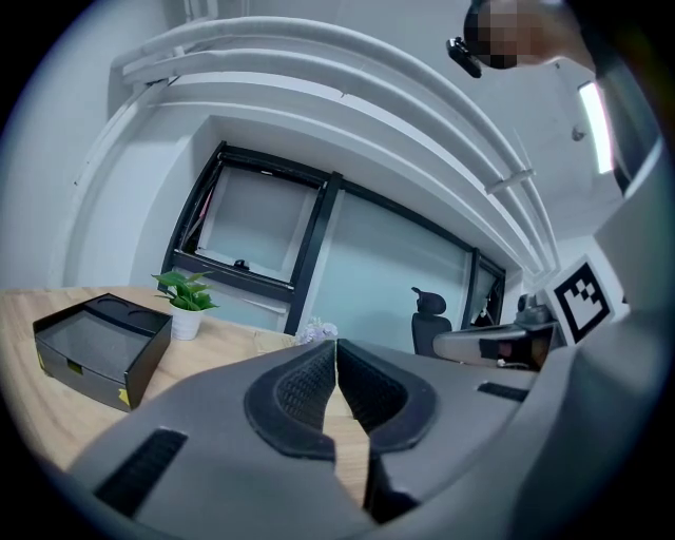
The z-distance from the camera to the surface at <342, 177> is 1.07 metres.
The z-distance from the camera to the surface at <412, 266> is 1.28 metres.
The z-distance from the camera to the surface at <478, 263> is 1.44 metres.
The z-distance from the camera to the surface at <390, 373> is 0.06 metres.
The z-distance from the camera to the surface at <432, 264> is 1.34 metres.
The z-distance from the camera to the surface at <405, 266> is 1.26 metres.
